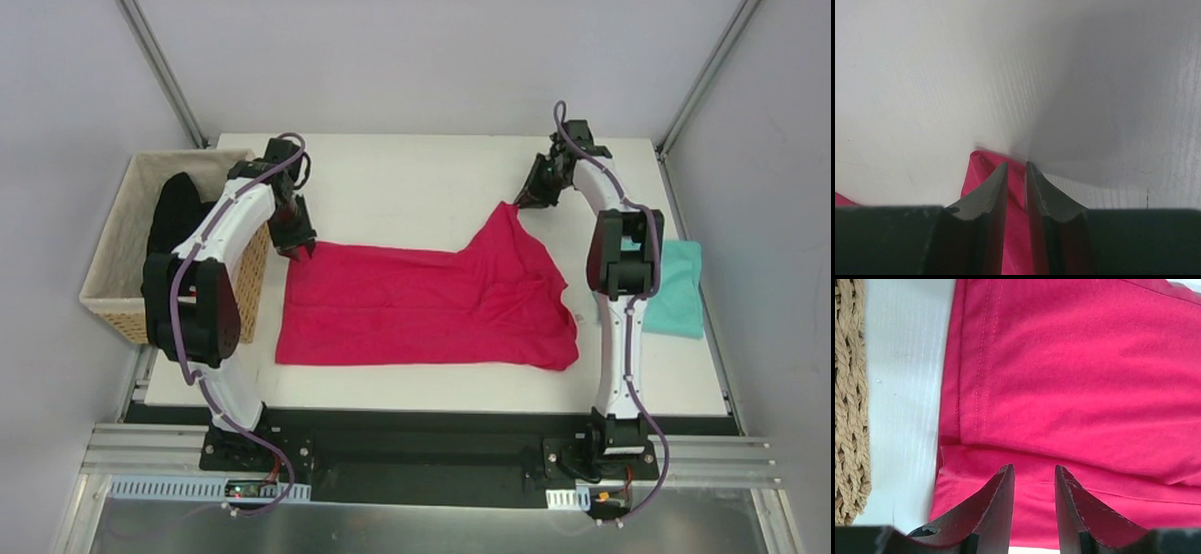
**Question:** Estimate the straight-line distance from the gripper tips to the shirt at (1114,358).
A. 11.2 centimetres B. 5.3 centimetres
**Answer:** A

